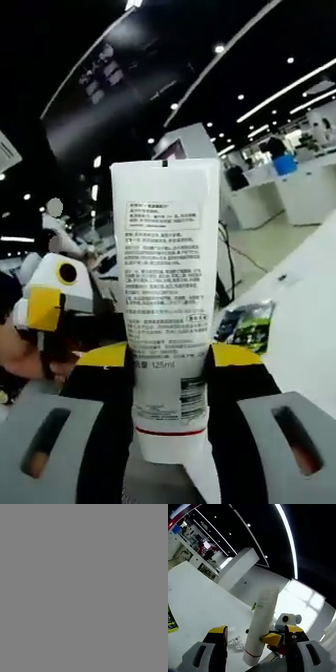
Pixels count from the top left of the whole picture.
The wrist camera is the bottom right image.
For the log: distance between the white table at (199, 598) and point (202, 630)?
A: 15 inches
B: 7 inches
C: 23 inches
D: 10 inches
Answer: D
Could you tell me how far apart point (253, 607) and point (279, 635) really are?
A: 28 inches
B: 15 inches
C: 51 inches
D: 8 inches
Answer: C
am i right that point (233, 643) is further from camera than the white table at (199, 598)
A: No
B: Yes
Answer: A
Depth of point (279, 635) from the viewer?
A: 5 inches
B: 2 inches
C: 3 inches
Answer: A
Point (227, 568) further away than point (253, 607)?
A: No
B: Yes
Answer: B
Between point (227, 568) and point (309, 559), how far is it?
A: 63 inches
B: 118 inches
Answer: B
